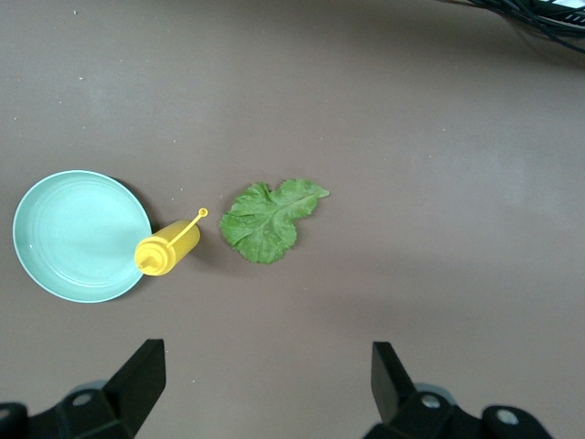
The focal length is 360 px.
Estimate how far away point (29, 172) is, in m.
0.521
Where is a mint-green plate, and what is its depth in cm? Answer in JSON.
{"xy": [79, 224], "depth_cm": 53.1}
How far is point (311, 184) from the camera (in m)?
0.544
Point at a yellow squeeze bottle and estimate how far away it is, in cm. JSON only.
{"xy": [159, 251], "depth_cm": 39.6}
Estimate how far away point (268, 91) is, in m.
0.523
